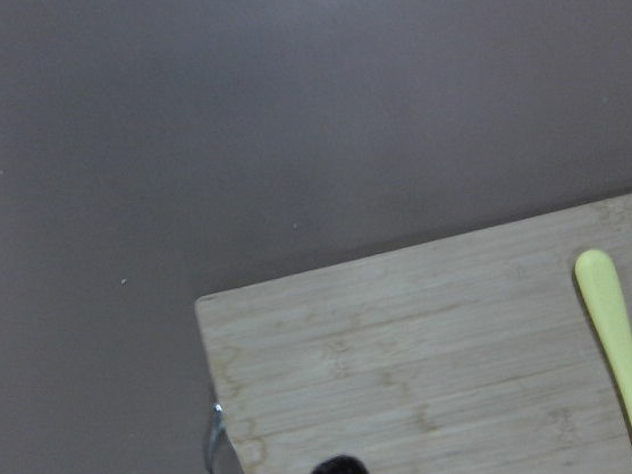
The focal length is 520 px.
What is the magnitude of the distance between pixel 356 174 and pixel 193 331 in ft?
0.453

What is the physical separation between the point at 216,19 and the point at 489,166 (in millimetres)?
189

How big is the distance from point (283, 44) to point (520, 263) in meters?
0.192

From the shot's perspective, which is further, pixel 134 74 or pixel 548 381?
pixel 134 74

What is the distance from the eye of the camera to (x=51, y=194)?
318mm

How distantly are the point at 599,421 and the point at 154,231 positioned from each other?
0.283m

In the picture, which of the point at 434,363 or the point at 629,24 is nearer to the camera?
the point at 434,363

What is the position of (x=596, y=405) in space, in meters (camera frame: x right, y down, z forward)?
(0.160, 0.096, 0.301)

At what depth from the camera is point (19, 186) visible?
0.318 metres

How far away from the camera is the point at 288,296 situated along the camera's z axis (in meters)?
0.305

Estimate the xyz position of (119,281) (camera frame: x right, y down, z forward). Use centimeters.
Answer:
(-12.0, 2.7, 31.7)

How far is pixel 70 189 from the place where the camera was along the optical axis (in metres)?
0.319

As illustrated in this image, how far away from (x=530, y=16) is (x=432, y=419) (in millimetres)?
247

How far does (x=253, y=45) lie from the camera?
0.323 meters

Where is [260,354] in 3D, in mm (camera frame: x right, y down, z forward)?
(-32, 68, 303)

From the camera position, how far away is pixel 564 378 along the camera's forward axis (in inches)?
11.89

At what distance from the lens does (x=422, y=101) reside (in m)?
0.321

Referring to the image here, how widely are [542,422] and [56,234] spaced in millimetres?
309

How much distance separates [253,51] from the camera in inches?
12.71

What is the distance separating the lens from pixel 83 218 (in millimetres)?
318
